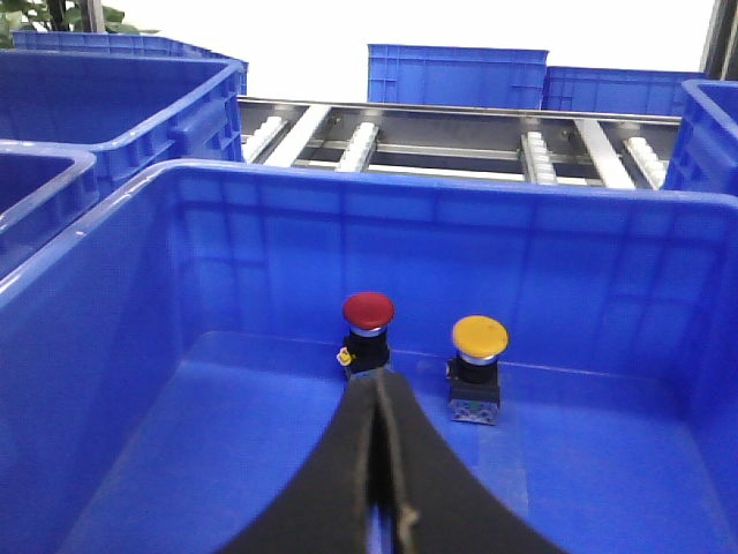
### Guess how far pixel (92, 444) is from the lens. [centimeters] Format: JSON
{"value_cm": 35.6}

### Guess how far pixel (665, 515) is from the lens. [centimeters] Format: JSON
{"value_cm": 35.6}

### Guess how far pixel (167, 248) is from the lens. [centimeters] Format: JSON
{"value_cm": 42.9}

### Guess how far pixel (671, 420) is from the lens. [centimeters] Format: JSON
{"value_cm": 42.0}

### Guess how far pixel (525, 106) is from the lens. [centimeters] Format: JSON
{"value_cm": 126.3}

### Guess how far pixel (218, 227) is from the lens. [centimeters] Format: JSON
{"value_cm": 44.2}

